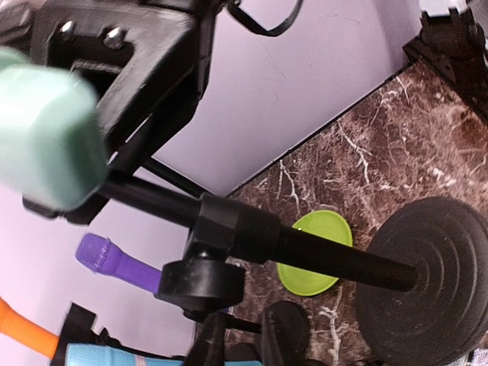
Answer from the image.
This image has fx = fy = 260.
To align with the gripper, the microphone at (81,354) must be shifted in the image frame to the right.
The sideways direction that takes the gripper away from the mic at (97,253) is right.
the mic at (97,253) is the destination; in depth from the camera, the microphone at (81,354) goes farther
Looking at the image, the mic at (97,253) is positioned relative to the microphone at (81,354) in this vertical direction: up.
